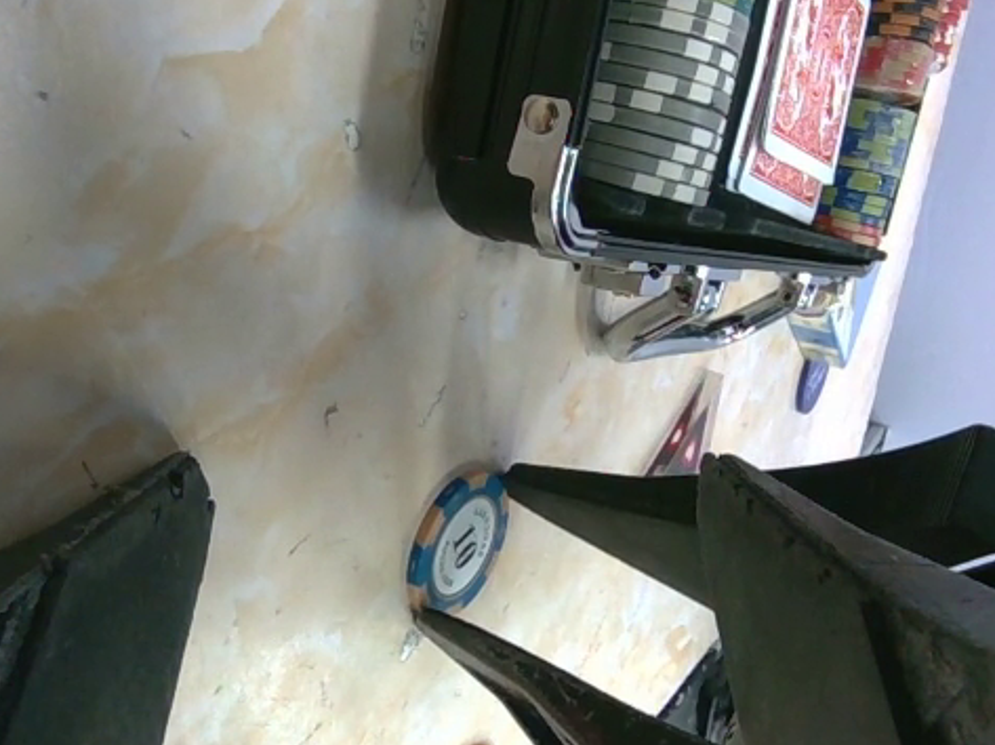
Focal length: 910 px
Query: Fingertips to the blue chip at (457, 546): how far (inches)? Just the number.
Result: 3
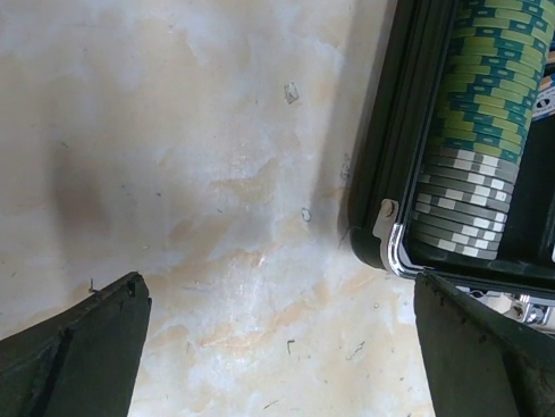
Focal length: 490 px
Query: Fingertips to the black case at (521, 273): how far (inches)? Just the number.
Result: 4
